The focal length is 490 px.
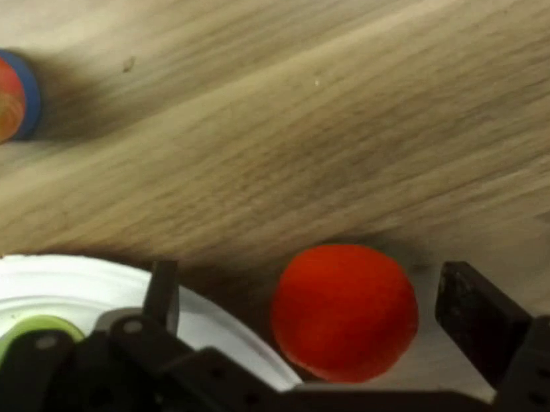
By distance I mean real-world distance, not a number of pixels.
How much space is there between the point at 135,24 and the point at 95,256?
0.09 metres

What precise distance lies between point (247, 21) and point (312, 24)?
0.02 m

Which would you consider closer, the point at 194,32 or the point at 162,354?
the point at 162,354

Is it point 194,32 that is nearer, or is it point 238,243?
point 194,32

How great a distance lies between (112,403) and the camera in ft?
0.36

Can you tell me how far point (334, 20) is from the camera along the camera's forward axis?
0.518ft

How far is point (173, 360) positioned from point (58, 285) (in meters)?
0.09

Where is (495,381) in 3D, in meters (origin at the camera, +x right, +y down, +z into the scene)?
(0.059, 0.047, 0.138)

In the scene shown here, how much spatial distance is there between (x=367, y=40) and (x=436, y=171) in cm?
5.0

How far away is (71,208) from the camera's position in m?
0.18

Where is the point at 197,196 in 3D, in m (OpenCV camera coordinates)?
(-0.028, -0.003, 0.174)

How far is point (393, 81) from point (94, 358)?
0.402ft

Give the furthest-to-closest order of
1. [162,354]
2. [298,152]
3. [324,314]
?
[298,152] → [324,314] → [162,354]

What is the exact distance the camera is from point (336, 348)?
0.482ft

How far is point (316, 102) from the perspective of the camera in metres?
0.17

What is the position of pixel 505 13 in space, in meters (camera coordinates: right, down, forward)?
(0.069, -0.058, 0.158)

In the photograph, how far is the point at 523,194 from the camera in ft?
0.57

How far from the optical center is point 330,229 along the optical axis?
17.7cm

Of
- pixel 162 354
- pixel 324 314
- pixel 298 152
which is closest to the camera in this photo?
pixel 162 354

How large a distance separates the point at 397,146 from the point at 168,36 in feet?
0.28

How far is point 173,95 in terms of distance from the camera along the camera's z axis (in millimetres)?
164

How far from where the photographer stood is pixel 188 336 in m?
0.17
